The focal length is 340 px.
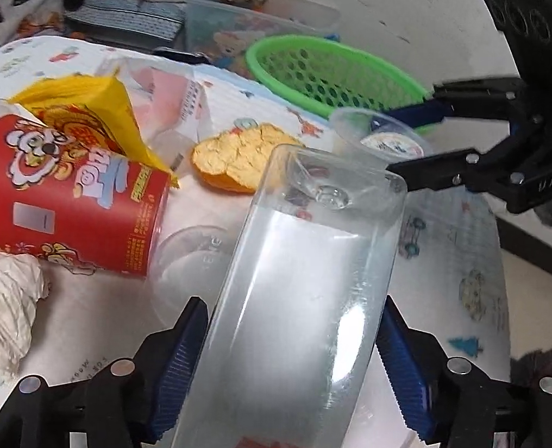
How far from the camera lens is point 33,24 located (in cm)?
74.4

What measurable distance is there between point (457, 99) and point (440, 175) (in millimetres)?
89

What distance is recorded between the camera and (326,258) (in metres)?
0.106

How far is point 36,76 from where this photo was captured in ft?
0.950

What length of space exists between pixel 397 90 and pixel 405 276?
0.377 metres

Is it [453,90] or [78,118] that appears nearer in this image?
[78,118]

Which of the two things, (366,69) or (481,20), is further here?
(481,20)

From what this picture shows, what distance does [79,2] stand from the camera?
88.3 cm

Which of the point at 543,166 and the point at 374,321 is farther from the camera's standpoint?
the point at 543,166

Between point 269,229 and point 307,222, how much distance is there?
1.3cm

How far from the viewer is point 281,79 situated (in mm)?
503

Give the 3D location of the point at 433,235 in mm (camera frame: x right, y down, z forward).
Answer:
(127, 10, 249)

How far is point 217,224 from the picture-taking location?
213 millimetres

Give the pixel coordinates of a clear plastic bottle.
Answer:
(294, 310)

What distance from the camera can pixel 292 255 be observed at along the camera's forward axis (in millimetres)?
106

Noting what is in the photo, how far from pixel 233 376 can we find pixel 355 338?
0.126ft

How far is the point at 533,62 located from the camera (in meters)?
0.138

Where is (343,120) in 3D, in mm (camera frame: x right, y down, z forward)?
(40, -62, 192)
